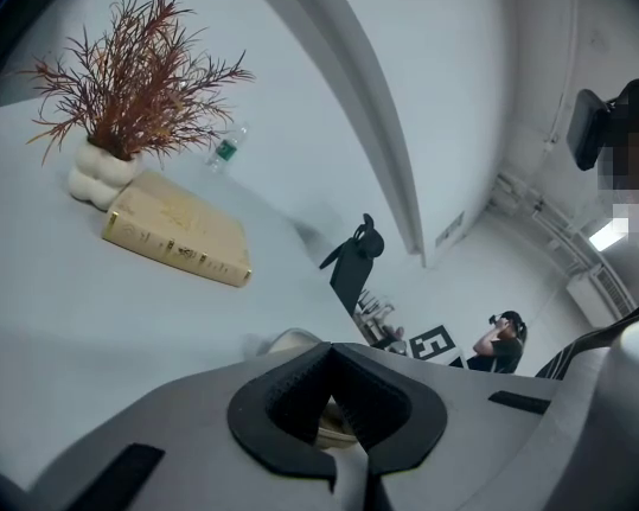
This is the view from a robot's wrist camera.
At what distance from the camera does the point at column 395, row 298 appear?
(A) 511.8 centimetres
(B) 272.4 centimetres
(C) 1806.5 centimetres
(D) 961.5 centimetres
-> (B)
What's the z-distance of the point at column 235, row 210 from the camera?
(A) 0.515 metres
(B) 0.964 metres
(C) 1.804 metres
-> (A)
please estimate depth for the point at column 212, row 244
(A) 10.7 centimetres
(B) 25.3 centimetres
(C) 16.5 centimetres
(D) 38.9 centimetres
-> (B)
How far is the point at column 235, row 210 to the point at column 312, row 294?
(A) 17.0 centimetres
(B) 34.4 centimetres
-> (B)
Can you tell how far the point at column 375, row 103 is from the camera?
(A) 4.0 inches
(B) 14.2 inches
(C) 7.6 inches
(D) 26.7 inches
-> (D)
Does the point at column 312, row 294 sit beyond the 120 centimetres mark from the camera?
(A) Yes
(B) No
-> (B)
